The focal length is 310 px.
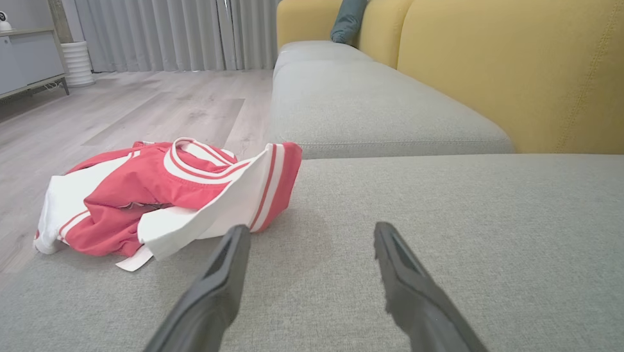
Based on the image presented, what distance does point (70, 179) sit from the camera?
0.369 meters

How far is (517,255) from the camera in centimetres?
27.1

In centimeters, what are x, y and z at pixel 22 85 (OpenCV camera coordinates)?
(-199.3, -63.1, 212.6)

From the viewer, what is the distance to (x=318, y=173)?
1.423ft

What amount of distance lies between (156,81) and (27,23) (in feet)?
3.446

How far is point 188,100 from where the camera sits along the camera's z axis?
7.961 feet

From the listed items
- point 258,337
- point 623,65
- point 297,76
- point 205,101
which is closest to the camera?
point 258,337

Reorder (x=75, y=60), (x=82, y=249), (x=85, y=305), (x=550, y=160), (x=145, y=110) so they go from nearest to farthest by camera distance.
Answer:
(x=85, y=305)
(x=82, y=249)
(x=550, y=160)
(x=145, y=110)
(x=75, y=60)

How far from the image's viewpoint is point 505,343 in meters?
0.202

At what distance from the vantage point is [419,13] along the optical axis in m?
1.367

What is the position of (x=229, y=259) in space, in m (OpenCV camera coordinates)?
(-0.023, 0.023, 0.087)

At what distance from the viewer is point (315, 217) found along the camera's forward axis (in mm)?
331

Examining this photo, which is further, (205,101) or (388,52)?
(205,101)

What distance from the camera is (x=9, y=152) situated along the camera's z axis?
1.524 meters

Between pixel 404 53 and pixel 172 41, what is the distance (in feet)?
9.773

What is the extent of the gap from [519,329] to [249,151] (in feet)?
4.533

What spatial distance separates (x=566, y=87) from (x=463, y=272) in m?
0.599

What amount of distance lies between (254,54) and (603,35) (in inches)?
138.81

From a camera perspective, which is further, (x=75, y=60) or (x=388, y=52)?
(x=75, y=60)

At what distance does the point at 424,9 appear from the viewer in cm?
133.4

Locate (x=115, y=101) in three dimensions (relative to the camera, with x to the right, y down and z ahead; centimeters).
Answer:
(-150.0, -57.1, 241.5)

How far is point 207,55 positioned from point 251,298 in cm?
387.8

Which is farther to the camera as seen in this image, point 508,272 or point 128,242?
point 128,242
